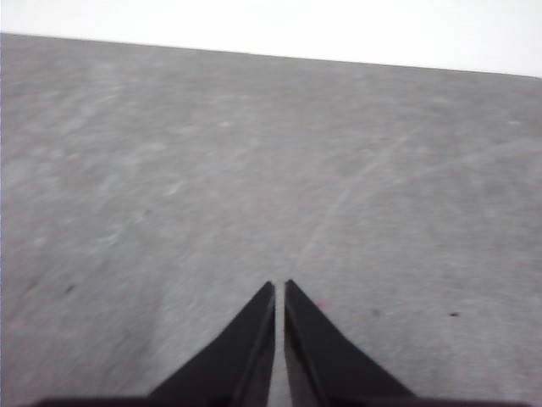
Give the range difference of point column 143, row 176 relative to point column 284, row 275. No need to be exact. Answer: 8 cm
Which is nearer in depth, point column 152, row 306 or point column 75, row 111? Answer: Point column 152, row 306
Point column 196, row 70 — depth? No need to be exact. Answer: 58 cm
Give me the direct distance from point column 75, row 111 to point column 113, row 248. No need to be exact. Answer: 24 cm
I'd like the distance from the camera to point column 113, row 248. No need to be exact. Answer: 28 cm
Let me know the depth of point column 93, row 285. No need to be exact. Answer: 25 cm
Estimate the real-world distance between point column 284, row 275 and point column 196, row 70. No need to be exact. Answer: 42 cm
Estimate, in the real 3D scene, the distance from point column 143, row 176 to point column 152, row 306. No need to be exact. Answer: 15 cm
